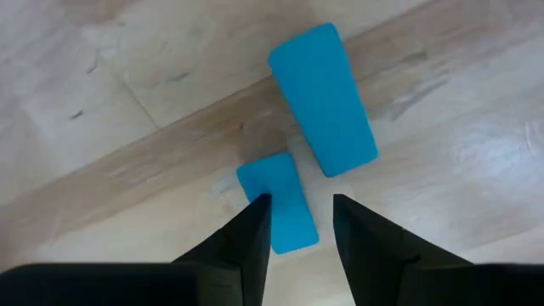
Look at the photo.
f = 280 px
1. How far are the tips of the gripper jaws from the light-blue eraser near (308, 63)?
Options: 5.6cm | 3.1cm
5.6cm
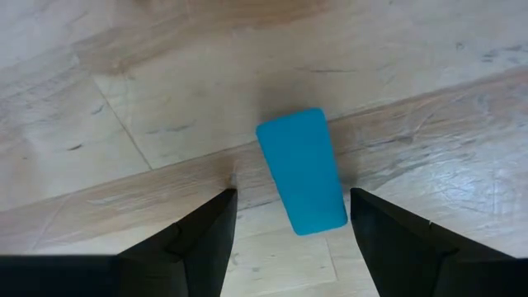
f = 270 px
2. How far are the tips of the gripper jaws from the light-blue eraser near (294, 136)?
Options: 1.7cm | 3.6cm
3.6cm
